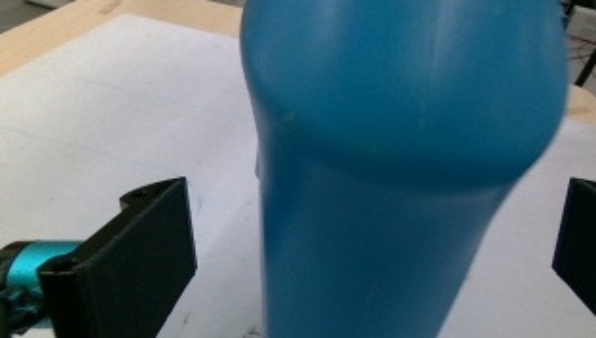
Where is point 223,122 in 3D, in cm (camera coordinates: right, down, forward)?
(-5.5, -3.5, 31.9)

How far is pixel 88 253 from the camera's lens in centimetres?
6.6

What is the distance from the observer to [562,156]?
327mm

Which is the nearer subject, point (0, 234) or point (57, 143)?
point (0, 234)

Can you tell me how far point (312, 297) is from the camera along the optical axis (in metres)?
0.079

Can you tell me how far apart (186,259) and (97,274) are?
3.2 centimetres

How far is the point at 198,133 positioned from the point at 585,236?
262mm

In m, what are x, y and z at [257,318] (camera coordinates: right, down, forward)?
(-0.019, 0.072, 0.199)

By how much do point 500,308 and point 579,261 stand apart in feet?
0.481

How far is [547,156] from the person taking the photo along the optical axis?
1.066ft

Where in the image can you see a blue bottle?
(391, 150)

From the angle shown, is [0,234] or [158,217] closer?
[158,217]

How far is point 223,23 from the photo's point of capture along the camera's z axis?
0.484 m

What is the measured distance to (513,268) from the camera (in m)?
0.234

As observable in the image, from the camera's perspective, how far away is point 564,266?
0.297 ft

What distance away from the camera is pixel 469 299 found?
215mm

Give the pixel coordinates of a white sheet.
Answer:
(78, 122)

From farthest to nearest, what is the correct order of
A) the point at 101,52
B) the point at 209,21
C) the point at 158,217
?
the point at 209,21, the point at 101,52, the point at 158,217

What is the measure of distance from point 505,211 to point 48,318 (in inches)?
10.83

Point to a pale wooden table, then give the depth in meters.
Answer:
(50, 25), 0.445 meters
